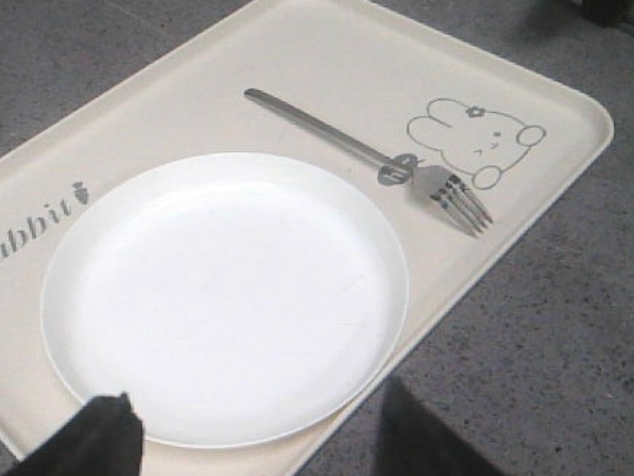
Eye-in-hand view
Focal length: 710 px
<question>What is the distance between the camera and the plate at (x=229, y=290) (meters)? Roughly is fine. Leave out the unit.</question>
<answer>0.37</answer>
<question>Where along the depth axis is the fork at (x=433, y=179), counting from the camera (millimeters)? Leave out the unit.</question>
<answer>408</answer>
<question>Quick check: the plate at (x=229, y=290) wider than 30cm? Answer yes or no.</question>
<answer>no</answer>
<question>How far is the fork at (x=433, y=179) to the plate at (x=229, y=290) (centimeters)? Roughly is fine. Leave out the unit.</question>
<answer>14</answer>
